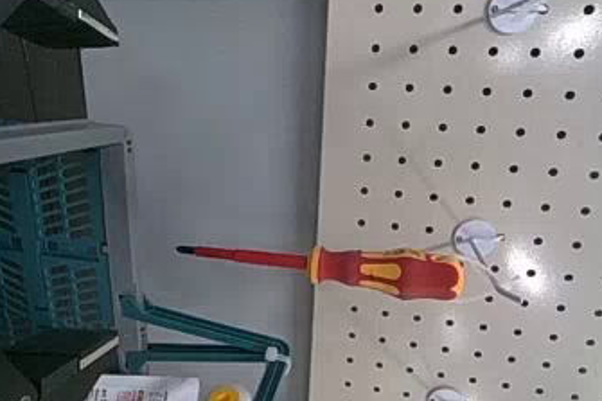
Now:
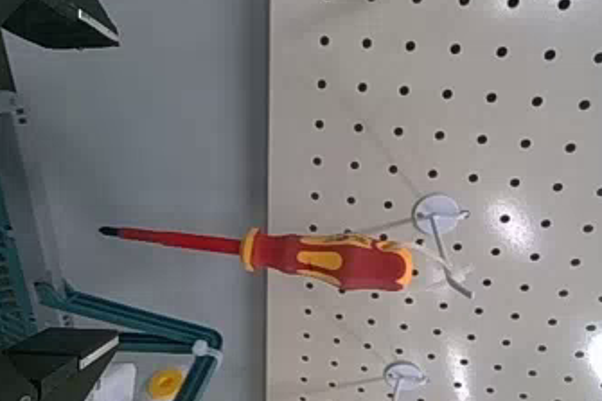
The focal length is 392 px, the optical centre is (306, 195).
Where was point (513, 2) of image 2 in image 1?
[535, 52]
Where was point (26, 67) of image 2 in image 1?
[101, 112]
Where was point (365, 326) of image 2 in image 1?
[407, 349]
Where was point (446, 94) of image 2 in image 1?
[480, 130]
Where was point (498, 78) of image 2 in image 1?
[525, 115]
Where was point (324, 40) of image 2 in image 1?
[372, 86]
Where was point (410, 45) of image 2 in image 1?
[447, 89]
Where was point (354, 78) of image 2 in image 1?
[399, 117]
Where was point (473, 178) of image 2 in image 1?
[507, 204]
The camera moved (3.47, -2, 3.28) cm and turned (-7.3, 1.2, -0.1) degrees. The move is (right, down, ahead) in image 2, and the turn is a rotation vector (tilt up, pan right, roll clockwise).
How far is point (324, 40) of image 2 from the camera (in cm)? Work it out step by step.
Same point in image 1: (372, 86)
Lens distortion: small
With the camera's turn undone = (372, 86) rotated by (7.3, -1.2, 0.1) degrees = (367, 30)
Shift in x = 367 - 324 = 43 px
Pixels from centre = 367 - 306 = 61 px
Depth = (focal length * move right - pixels from centre * move ahead) / shift = (392 * 3.47 - 61 * 3.28) / 43 = (1360.24 - 200.08) / 43 = 1160.16 / 43 = 27.0 cm
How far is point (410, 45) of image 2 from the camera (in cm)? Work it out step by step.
Same point in image 1: (447, 89)
Lens distortion: small
With the camera's turn undone = (447, 89) rotated by (7.3, -1.2, 0.1) degrees = (444, 34)
Shift in x = 444 - 410 = 34 px
Pixels from centre = 444 - 306 = 138 px
Depth = (focal length * move right - pixels from centre * move ahead) / shift = (392 * 3.47 - 138 * 3.28) / 34 = (1360.24 - 452.64) / 34 = 907.6 / 34 = 26.7 cm
